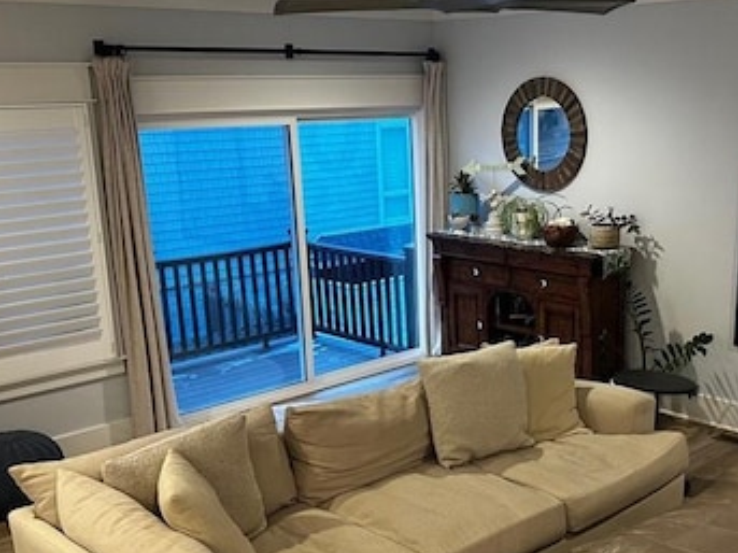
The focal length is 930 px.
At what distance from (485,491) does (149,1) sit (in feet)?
10.8

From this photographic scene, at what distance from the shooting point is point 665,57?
5.36m

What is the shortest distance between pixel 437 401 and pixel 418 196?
329 centimetres

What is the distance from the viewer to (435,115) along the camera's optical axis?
677 cm

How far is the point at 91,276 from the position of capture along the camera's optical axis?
527cm

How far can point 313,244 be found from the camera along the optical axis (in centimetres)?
679

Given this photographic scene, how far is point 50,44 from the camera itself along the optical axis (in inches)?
199

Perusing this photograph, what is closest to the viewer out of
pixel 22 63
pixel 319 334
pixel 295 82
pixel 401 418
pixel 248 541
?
pixel 248 541

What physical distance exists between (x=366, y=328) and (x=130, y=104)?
2.62 m

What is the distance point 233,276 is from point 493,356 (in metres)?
3.15

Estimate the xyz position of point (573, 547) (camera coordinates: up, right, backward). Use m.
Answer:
(-1.05, 0.79, -3.50)

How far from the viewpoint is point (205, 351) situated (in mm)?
6901

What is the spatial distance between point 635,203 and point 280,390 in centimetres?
268

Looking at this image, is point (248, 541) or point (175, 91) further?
point (175, 91)

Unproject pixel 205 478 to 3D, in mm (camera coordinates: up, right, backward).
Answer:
(-666, -531, -3101)

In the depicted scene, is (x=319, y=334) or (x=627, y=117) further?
(x=319, y=334)

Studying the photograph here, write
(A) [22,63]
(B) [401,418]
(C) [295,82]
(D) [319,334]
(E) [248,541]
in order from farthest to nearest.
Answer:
1. (D) [319,334]
2. (C) [295,82]
3. (A) [22,63]
4. (B) [401,418]
5. (E) [248,541]

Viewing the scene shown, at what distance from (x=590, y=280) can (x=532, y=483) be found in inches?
82.8

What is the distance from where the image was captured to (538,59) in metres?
6.09

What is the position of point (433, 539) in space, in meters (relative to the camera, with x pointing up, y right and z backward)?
(-0.91, 0.22, -3.17)

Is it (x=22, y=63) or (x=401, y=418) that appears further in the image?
(x=22, y=63)

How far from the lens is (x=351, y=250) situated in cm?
702

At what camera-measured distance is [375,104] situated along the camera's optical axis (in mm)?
6493
